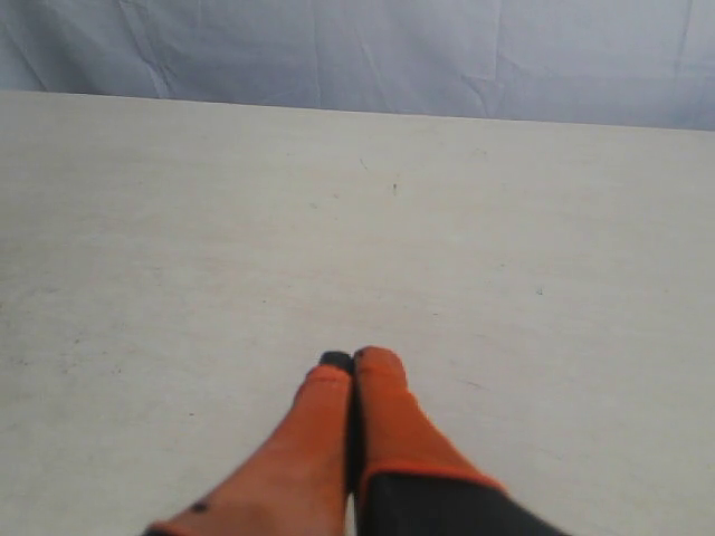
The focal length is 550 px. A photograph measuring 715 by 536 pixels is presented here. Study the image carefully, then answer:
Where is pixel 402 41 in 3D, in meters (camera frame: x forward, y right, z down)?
(0.708, 0.060, -0.259)

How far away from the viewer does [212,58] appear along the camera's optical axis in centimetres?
78.3

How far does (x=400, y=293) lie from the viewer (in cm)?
39.0

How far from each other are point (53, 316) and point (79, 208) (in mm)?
147

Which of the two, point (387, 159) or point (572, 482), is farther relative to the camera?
point (387, 159)

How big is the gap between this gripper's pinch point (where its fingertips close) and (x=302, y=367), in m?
0.223

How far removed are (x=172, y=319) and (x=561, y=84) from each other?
561mm

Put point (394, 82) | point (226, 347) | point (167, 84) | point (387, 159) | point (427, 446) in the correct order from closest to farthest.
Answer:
point (427, 446), point (226, 347), point (387, 159), point (394, 82), point (167, 84)

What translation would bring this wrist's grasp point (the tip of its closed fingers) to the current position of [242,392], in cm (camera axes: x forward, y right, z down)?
(20.3, -6.6, 5.5)

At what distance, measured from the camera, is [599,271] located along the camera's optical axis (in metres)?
0.402

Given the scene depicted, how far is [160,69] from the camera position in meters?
0.812

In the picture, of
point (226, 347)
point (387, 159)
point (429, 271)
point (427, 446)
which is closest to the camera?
point (427, 446)

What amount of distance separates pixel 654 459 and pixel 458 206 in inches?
9.98

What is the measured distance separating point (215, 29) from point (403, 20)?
26.0 cm

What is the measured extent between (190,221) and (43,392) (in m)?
0.185

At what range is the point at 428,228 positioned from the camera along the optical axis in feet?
1.490

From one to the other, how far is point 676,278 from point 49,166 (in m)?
0.573

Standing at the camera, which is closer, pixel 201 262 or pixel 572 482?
pixel 572 482

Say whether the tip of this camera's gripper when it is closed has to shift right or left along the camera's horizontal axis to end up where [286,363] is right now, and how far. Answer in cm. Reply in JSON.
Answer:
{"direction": "left", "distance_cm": 4.2}

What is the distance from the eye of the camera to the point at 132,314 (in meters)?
0.379

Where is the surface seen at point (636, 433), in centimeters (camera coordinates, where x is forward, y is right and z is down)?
(29.3, 14.7, 10.0)

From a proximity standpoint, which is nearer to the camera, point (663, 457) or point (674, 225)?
point (663, 457)

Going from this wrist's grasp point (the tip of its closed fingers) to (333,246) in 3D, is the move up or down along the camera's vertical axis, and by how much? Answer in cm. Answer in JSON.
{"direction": "up", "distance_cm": 3.0}

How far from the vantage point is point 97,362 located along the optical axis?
34.5 cm

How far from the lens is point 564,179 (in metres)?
0.513

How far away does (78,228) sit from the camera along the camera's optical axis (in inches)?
18.45

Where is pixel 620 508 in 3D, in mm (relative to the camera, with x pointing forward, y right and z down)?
(261, 124, 124)
